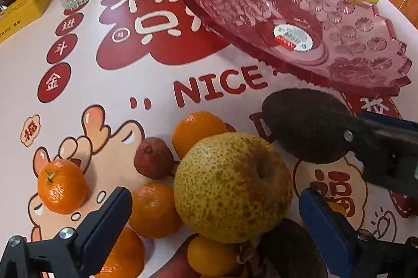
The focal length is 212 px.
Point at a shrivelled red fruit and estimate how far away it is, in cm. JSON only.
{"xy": [152, 157], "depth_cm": 14.7}
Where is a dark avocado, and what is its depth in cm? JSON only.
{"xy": [303, 124], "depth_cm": 14.0}
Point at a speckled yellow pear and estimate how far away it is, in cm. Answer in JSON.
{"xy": [232, 186], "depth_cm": 9.5}
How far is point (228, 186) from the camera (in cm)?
9.5
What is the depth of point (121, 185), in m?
0.159
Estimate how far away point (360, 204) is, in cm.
15.5
